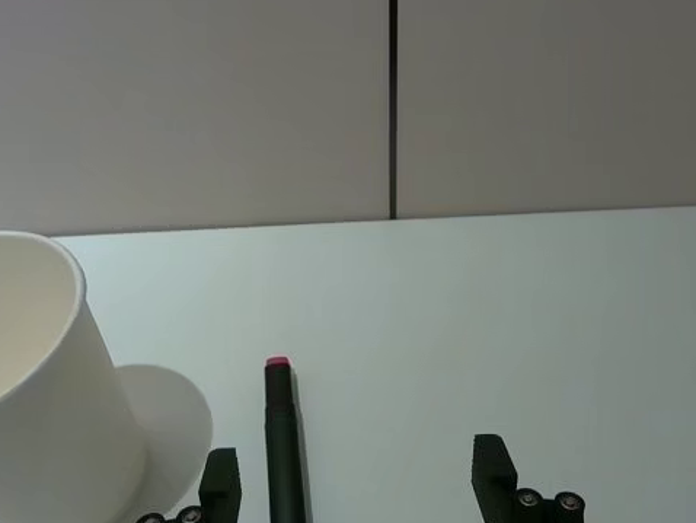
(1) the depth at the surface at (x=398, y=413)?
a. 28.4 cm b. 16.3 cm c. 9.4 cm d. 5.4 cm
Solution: a. 28.4 cm
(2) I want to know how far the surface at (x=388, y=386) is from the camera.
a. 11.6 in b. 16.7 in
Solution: a. 11.6 in
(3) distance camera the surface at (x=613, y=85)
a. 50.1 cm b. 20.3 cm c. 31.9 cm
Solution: c. 31.9 cm
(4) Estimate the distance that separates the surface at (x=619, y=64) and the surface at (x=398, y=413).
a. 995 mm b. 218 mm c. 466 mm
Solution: b. 218 mm
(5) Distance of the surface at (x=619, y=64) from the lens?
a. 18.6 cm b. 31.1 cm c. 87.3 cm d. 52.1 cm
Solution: b. 31.1 cm
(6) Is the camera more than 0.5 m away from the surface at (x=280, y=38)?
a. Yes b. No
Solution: b. No
